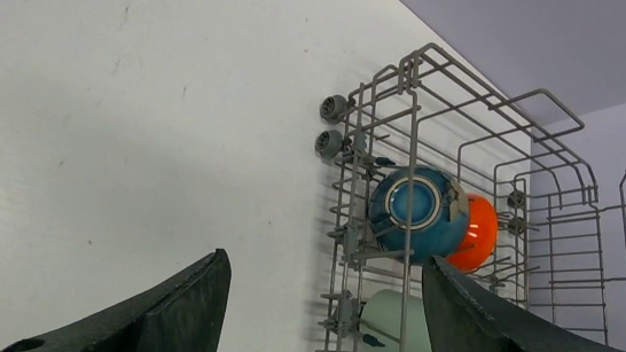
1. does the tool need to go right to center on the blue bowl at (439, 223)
Yes
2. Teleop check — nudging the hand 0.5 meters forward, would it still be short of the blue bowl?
No
